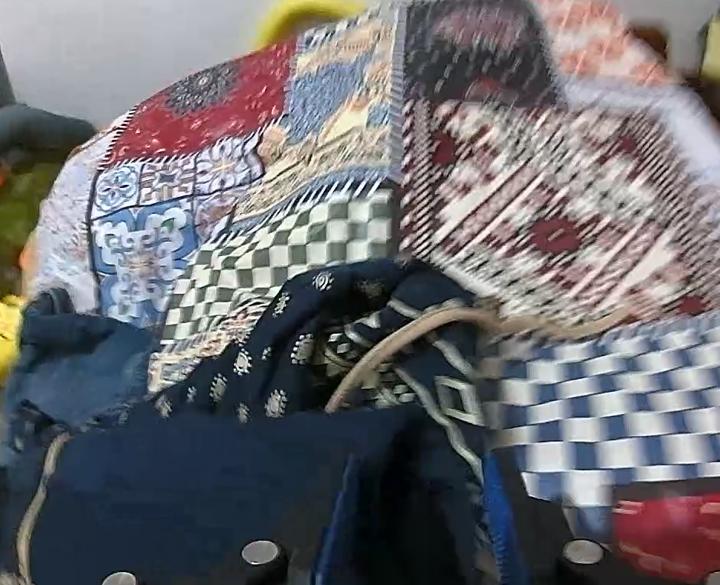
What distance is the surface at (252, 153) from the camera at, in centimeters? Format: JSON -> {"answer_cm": 46.8}
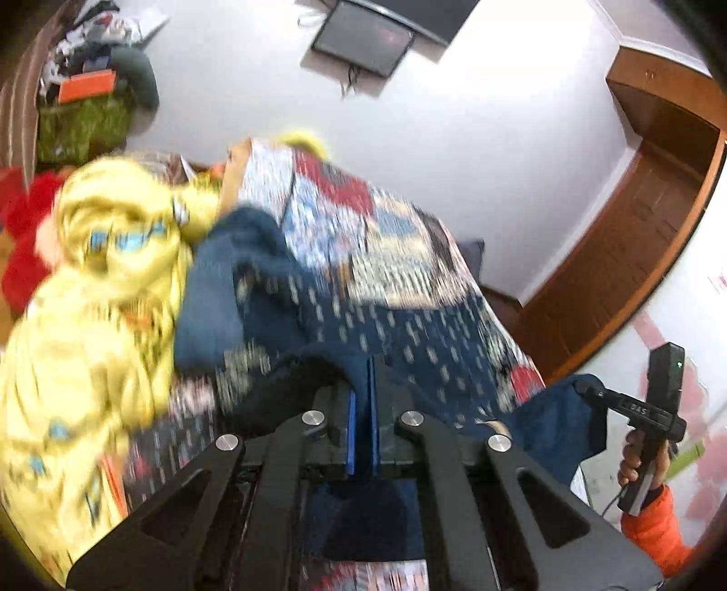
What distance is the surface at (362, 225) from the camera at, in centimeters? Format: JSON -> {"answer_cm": 65.3}
